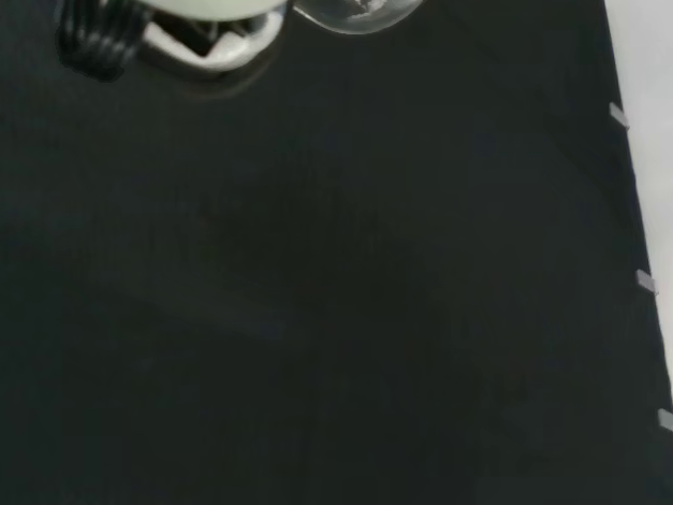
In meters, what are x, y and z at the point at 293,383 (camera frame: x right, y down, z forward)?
(-0.026, 0.080, 0.401)

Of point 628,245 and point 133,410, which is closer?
point 133,410

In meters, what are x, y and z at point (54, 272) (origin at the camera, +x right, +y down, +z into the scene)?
(-0.139, 0.010, 0.327)

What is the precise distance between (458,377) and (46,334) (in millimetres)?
306

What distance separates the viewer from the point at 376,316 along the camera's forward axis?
0.468m

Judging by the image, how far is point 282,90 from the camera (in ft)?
1.568

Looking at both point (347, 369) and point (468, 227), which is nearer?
point (347, 369)

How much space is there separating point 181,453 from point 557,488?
344 mm

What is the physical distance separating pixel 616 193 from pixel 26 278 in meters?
0.711

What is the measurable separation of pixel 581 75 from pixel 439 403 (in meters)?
0.566

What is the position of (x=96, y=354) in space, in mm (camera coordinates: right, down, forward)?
(-119, 50, 328)

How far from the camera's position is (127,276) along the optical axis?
352 millimetres

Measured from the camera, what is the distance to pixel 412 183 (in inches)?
21.55

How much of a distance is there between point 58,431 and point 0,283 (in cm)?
7.4

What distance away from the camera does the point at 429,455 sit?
18.06 inches

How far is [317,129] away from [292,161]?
4.3 cm

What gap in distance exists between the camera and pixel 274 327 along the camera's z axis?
0.406 metres

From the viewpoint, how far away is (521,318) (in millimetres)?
590

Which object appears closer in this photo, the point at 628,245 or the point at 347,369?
the point at 347,369

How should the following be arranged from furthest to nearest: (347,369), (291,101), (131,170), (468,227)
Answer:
(468,227) → (291,101) → (347,369) → (131,170)

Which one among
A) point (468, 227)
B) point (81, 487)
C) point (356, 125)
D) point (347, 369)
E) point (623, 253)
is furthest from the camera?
point (623, 253)

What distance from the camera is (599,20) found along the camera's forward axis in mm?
971

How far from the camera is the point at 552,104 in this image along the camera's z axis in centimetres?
77.6
